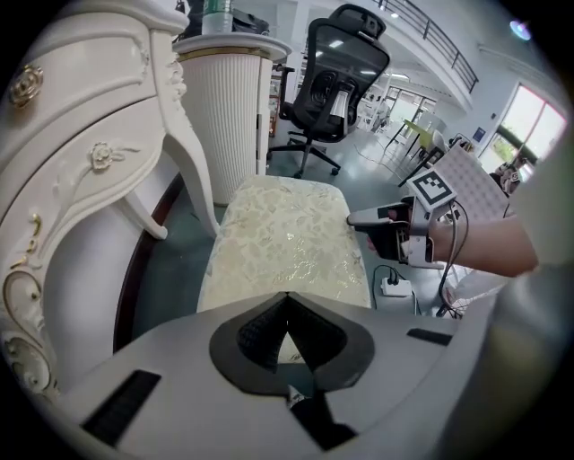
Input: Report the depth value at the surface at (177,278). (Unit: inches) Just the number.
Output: 20.3
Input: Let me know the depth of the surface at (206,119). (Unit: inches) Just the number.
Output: 14.5
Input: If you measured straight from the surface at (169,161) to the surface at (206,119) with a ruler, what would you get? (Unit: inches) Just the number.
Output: 19.0
